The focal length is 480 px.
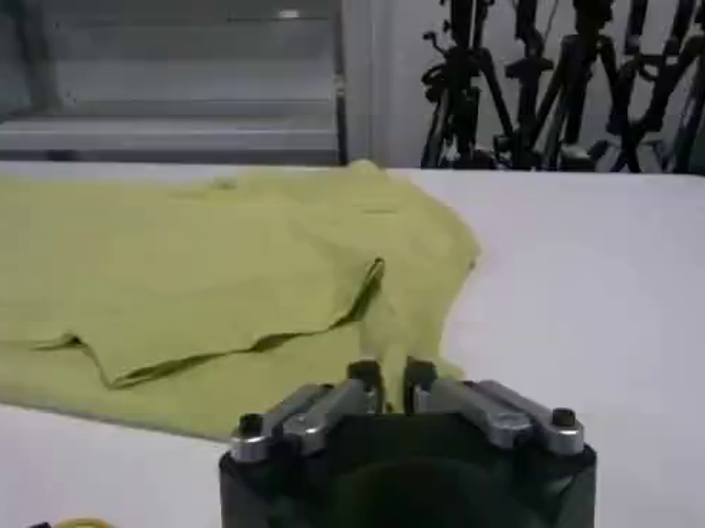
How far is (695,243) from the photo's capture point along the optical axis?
322 millimetres

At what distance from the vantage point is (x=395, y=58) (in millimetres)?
1383

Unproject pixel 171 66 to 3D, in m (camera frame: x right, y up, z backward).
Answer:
(-0.511, 0.558, -1.381)

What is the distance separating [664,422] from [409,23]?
137.7 cm

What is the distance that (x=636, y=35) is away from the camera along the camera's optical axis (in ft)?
3.471

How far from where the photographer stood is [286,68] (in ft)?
4.389

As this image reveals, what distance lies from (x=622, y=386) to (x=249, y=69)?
1.355 meters

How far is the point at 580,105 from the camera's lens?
106.5 cm

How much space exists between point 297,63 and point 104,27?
54.8cm

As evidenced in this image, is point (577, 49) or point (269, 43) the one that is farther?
point (269, 43)

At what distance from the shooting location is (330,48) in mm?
1294

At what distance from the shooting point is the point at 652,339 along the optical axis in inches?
9.32

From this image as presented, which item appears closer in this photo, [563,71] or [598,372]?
[598,372]

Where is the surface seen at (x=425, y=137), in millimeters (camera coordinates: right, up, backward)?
(228, 393, -1473)

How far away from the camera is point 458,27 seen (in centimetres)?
97.7

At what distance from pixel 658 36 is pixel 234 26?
1.143 meters

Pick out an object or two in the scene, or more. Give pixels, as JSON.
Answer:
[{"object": "shirt", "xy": [204, 289]}]

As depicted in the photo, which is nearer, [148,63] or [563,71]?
[563,71]
